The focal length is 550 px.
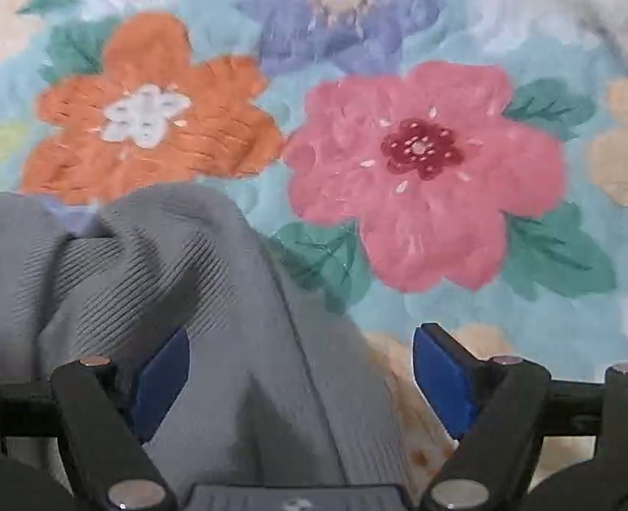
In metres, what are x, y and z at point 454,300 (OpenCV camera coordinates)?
(0.060, 0.019, 0.230)

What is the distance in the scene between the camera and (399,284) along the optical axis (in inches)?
9.27

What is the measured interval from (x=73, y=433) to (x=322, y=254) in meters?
0.181

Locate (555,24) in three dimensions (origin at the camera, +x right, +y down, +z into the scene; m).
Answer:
(0.179, -0.168, 0.352)

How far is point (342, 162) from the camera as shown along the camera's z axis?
283 millimetres

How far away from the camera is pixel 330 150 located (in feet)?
0.947

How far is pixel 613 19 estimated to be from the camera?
0.957 feet

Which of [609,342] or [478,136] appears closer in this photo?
[609,342]

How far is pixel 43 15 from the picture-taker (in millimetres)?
374

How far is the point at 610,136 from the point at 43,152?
1.122ft

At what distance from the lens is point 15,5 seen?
38.3cm

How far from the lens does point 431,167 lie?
281 millimetres

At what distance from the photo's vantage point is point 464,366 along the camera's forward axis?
0.103 meters

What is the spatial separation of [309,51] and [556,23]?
0.609 ft

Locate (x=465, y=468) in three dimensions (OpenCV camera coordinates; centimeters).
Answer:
(2.0, 2.8, 6.5)

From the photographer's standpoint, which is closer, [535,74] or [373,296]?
[373,296]

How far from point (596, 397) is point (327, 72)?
285 millimetres

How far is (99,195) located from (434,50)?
231mm

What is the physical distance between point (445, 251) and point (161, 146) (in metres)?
0.162

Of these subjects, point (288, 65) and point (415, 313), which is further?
point (288, 65)

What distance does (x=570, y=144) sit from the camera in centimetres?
29.3
